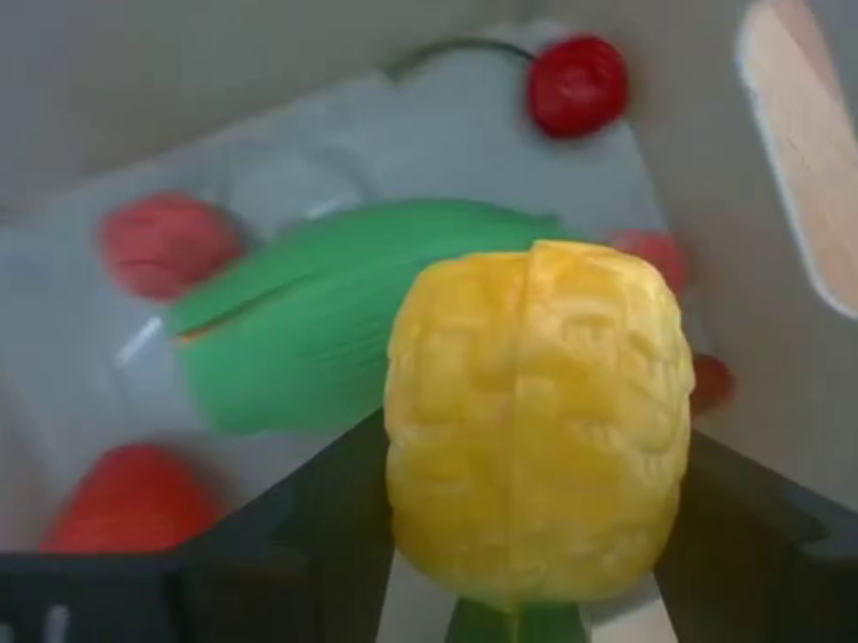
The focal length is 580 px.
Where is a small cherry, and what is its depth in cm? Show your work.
Position in the image: (574, 81)
Edges: (577, 36), (577, 138)
Span in pixels = 138 - 36 = 102 px
True span ≈ 2.6 cm
Distance from the camera = focal length · true span / span in pixels = 580 · 2.6 / 102 = 14.8 cm
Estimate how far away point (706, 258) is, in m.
0.17
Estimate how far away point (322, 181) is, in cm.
16.0
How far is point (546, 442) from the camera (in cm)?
7.5
